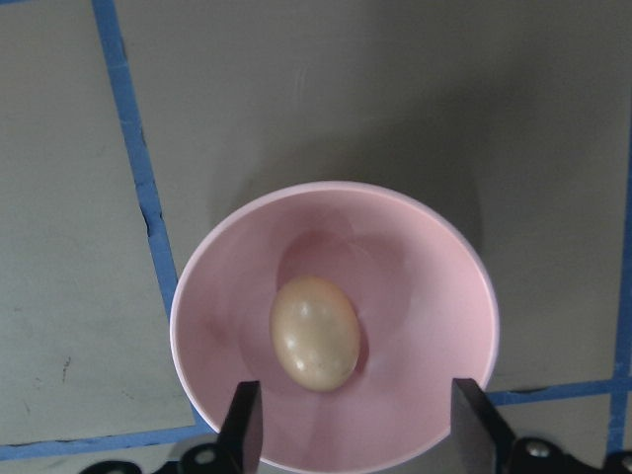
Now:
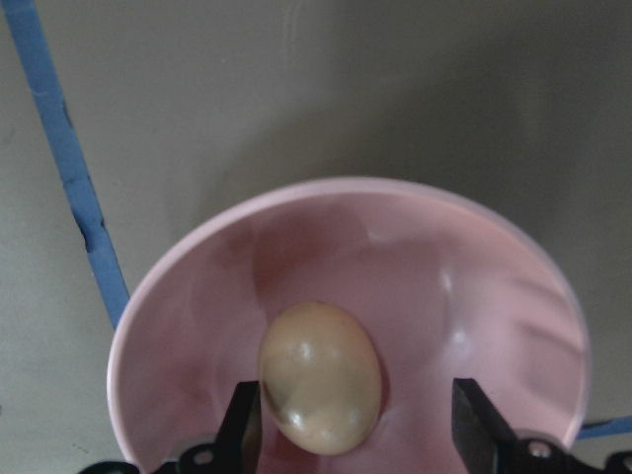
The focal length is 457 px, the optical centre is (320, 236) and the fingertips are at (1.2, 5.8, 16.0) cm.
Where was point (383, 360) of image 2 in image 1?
[363, 323]
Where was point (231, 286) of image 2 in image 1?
[254, 262]
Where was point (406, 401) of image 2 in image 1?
[381, 357]
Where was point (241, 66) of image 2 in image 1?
[265, 108]
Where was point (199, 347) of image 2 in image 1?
[229, 306]
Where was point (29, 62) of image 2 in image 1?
[120, 101]
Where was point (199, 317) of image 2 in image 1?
[230, 283]
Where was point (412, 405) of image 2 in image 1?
[385, 360]
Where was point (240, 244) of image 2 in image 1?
[261, 230]
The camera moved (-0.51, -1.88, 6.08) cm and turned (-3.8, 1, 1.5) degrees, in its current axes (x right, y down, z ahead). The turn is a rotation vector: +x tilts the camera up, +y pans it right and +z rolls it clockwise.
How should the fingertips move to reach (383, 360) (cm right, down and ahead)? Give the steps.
In image 1: (363, 323)
Lens distortion: small
With the camera's turn undone = (363, 323) rotated by (3.8, -1, -1.5) degrees = (356, 291)
Parallax in y = 291 - 360 = -69 px
Pixels from centre = 291 - 236 = 55 px
Depth = (focal length * move down - pixels from centre * move ahead) / parallax = (457 * (-1.88) - 55 * 6.08) / (-69) = (-859.16 - 334.4) / (-69) = -1193.56 / (-69) = 17.3 cm
Right of the camera = (x - centre x) * depth / focal length = (383 - 320) * 17.3 / 457 = 2.4 cm
Down from the camera = (y - centre y) * depth / focal length = (360 - 236) * 17.3 / 457 = 4.7 cm
From the fingertips = (right, down, depth) - fingertips = (2.4, 4.7, 17.3) - (1.2, 5.8, 16.0) = (1.2, -1.1, 1.3) cm
Is that point where the fingertips would close? maybe
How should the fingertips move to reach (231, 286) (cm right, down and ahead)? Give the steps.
In image 1: (254, 262)
Lens distortion: small
With the camera's turn undone = (254, 262) rotated by (3.8, -1, -1.5) degrees = (246, 234)
Parallax in y = 234 - 286 = -52 px
Pixels from centre = 234 - 236 = -2 px
Depth = (focal length * move down - pixels from centre * move ahead) / parallax = (457 * (-1.88) - (-2) * 6.08) / (-52) = (-859.16 - (-12.16)) / (-52) = -847 / (-52) = 16.3 cm
Right of the camera = (x - centre x) * depth / focal length = (231 - 320) * 16.3 / 457 = -3.2 cm
Down from the camera = (y - centre y) * depth / focal length = (286 - 236) * 16.3 / 457 = 1.8 cm
From the fingertips = (right, down, depth) - fingertips = (-3.2, 1.8, 16.3) - (1.2, 5.8, 16.0) = (-4.4, -4.0, 0.3) cm
Is that point where the fingertips would close? no
